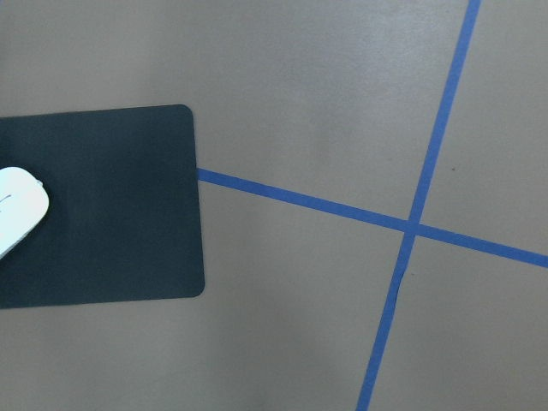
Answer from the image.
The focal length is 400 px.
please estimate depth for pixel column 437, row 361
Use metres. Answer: About 0.352 m.
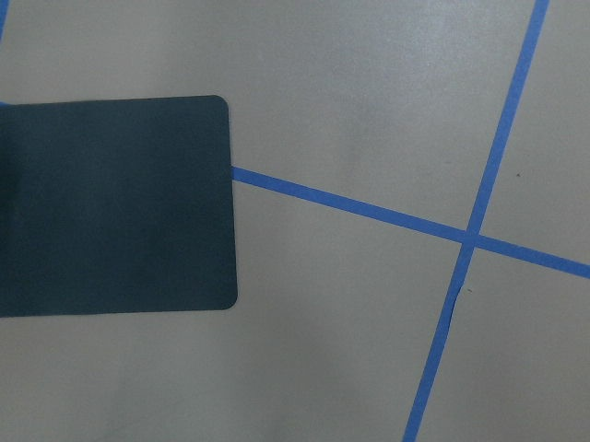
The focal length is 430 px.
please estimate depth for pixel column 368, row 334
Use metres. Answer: About 0.332 m.
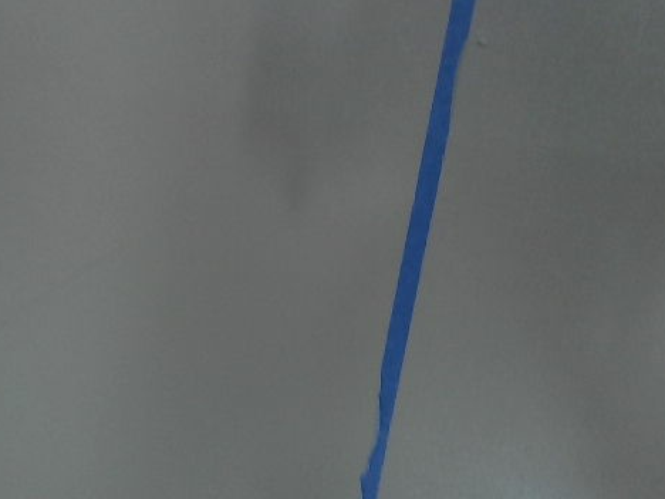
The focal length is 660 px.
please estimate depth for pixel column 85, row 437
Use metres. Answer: About 0.379 m.
